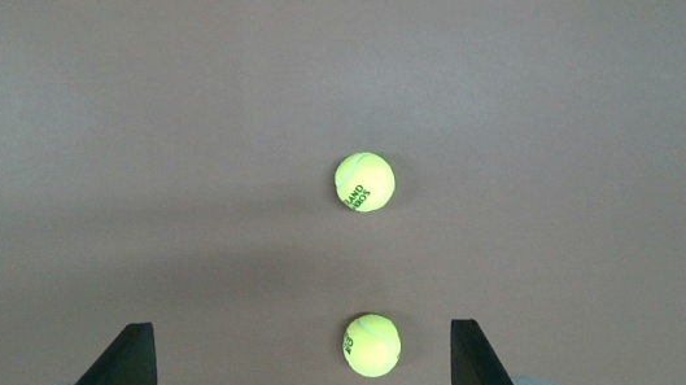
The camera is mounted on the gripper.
The approach-axis offset between the TCP and the tennis ball located at 363,178 is 39.1 cm.
The tennis ball located at 363,178 is positioned to the gripper's right.
